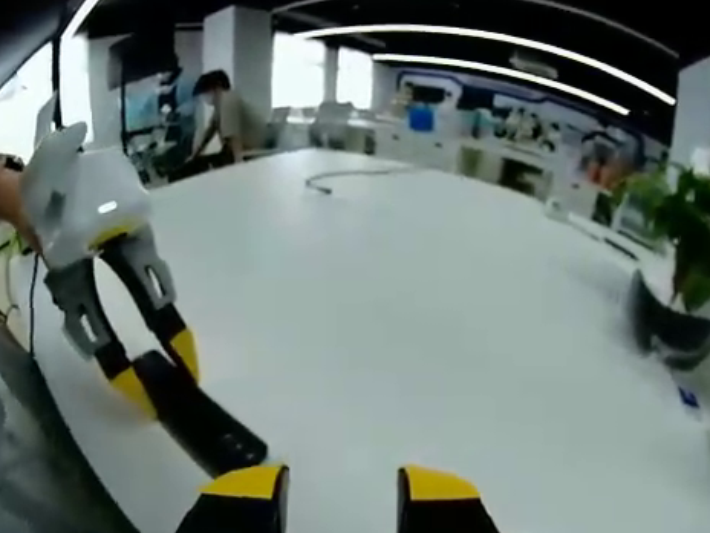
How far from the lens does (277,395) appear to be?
23.1 centimetres

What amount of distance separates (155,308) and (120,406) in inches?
3.78

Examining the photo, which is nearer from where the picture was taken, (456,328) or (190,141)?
(456,328)

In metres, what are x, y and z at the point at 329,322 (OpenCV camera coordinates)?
(-0.025, 0.055, 0.315)

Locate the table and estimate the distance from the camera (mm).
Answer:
[461, 313], 346 mm

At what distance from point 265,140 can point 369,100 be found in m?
3.24

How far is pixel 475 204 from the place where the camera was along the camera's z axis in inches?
29.13

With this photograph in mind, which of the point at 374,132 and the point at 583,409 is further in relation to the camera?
the point at 374,132

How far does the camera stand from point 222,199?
0.66m

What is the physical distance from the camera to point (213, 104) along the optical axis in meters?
2.08

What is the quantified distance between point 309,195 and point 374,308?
414mm

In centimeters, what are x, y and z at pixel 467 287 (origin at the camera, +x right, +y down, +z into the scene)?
(14.4, 2.4, 39.7)

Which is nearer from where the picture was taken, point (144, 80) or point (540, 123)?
point (144, 80)

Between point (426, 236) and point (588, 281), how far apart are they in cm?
30.1

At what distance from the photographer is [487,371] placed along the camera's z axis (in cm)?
26.9

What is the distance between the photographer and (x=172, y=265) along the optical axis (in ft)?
1.31

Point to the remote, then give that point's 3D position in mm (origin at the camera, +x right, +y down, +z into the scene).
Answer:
(205, 429), at (-98, 105, 177)

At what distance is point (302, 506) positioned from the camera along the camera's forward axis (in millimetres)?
155

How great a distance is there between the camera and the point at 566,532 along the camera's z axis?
12.8 cm
